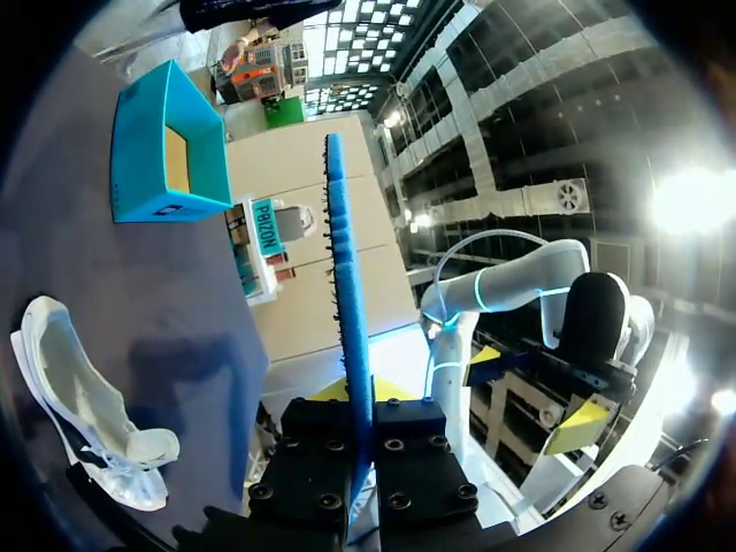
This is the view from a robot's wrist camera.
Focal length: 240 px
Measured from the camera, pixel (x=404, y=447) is 0.2 ft away.
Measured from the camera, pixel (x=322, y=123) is 7.4 ft away.
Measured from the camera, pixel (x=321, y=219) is 7.6 ft away.
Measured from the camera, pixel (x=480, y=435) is 17.8 ft away.
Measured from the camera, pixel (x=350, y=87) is 18.6 ft away.
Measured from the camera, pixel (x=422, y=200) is 20.9 ft away.
